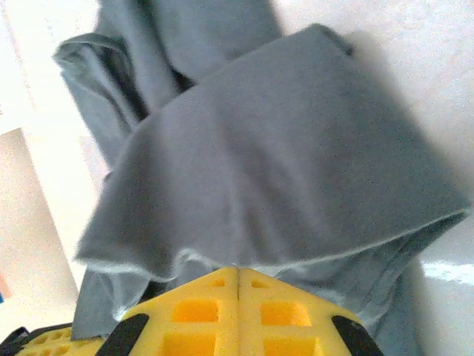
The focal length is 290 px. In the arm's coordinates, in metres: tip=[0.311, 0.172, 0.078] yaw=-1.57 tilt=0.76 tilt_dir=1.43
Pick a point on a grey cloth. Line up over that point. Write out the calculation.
Grey cloth: pixel (282, 168)
Where the gripper would land: (279, 253)
Gap right in the image ≈ -0.011 m
Gap up in the image ≈ 0.027 m
Image right, in the arm's axes = (cos(yaw), sin(yaw)) = (cos(-1.57), sin(-1.57)) = (0.001, -1.000)
Image up, in the arm's axes = (-sin(yaw), cos(yaw)) = (1.000, 0.001)
Move = gap right × image right + gap up × image up = -0.011 × (0.001, -1.000) + 0.027 × (1.000, 0.001) = (0.027, 0.011) m
Goal = tip + move = (0.311, 0.172) + (0.027, 0.011) = (0.338, 0.183) m
Distance to move = √(0.027² + 0.011²) = 0.029 m
Lined up before the move (within 0.02 m)? 0.029 ≥ 0.02, so no
